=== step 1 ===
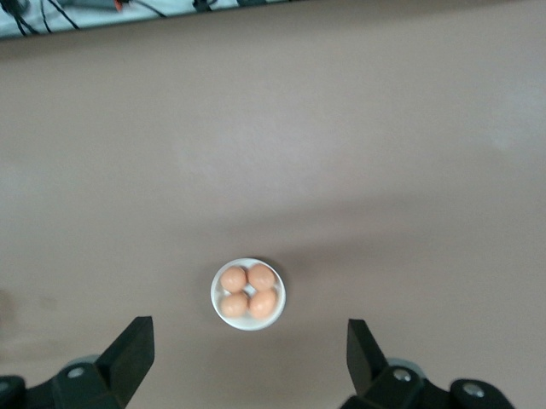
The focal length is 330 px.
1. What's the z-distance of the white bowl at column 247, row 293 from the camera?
About 563 mm.
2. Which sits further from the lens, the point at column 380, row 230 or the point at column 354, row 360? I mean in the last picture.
The point at column 380, row 230.
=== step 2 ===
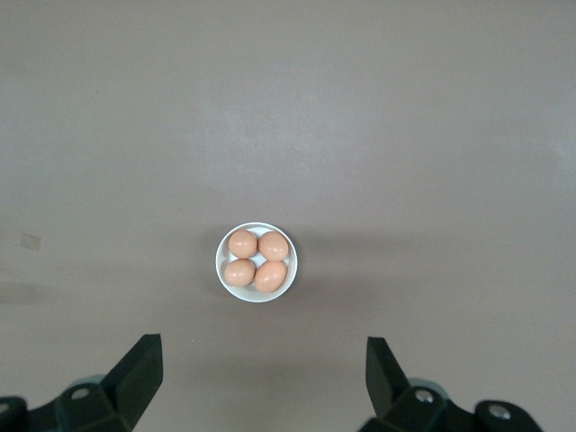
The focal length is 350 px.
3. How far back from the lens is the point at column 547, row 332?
About 566 mm.
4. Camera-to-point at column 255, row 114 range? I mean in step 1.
About 552 mm.
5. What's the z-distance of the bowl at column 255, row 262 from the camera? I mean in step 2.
About 533 mm.
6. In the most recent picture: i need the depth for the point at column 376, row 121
About 528 mm.
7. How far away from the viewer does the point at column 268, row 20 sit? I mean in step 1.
About 536 mm.
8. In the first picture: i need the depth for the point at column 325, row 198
About 566 mm.
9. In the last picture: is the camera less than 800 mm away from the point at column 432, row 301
Yes.
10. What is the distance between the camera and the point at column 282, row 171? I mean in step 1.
About 561 mm.
